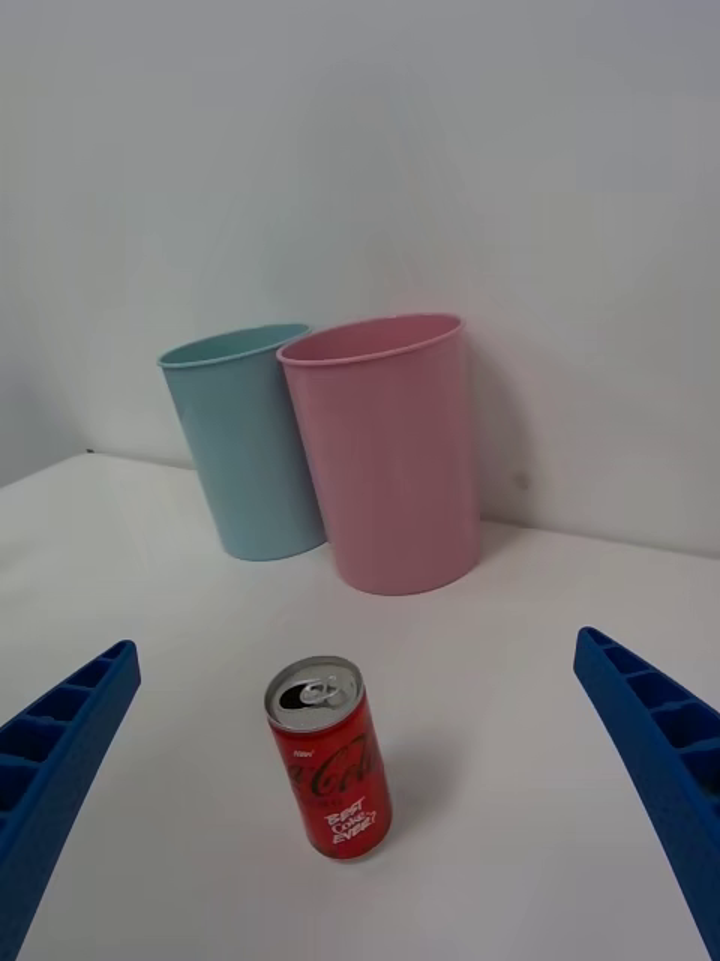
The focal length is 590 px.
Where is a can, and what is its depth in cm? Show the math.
Location: (327, 777)
Opposite edges: (305, 658), (353, 859)
Size in pixels = √((353 - 305)² + (859 - 658)²) = 207 px
Real size ≈ 11.2 cm
Depth = focal length × real size / size in pixels = 590 × 11.2 / 207 = 31.9 cm
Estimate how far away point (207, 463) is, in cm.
59.6
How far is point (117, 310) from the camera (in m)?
0.871
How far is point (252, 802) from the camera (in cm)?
36.3
